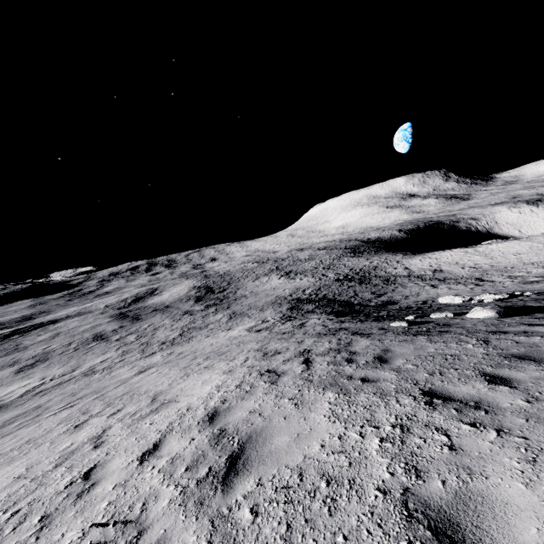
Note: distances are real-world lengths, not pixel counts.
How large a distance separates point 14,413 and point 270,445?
16.1 metres

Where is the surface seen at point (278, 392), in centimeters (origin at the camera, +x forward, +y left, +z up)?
(568, -13, -251)

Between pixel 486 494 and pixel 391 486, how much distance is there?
2.59 ft

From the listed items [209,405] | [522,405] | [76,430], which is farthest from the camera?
[76,430]

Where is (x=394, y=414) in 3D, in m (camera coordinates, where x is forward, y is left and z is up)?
(3.86, -1.74, -2.02)

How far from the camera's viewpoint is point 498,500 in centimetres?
228

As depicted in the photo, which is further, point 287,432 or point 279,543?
point 287,432

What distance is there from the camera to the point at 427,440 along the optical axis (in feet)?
10.5

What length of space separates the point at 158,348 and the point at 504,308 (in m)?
22.4

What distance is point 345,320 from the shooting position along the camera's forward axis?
1590 centimetres

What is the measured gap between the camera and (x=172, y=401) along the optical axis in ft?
23.9

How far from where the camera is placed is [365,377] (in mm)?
5422

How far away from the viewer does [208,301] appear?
50094 millimetres

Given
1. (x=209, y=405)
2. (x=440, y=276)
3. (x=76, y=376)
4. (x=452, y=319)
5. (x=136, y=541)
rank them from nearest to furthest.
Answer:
1. (x=136, y=541)
2. (x=209, y=405)
3. (x=452, y=319)
4. (x=76, y=376)
5. (x=440, y=276)

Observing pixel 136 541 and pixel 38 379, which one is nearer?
pixel 136 541

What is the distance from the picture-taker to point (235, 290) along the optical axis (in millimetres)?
56531

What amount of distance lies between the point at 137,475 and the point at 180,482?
3.17 ft

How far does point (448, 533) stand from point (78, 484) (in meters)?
5.20

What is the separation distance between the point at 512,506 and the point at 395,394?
2.22 meters

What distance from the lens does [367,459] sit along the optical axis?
10.4 feet

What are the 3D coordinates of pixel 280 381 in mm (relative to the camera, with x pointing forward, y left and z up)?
(6270, -206, -2518)

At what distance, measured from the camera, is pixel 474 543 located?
6.64ft

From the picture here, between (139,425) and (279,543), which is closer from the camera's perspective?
(279,543)
